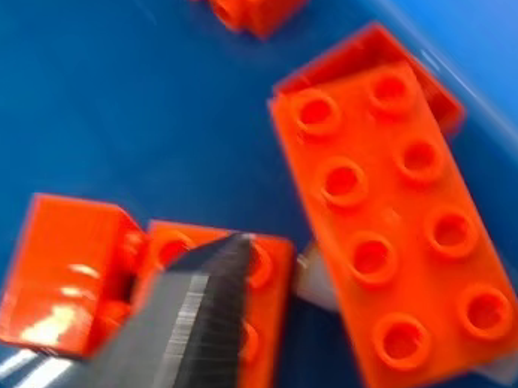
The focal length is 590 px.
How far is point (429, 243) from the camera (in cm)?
10.6
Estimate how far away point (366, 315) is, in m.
0.103
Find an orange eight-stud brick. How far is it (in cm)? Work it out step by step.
Position in the image: (388, 217)
Edges: (350, 79), (454, 374)
Apparent size = √((454 - 350)² + (374 - 79)²) = 313 px
Real size ≈ 6.0 cm
Depth = focal length × real size / apparent size = 590 × 6.0 / 313 = 11.3 cm
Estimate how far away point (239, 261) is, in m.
0.089
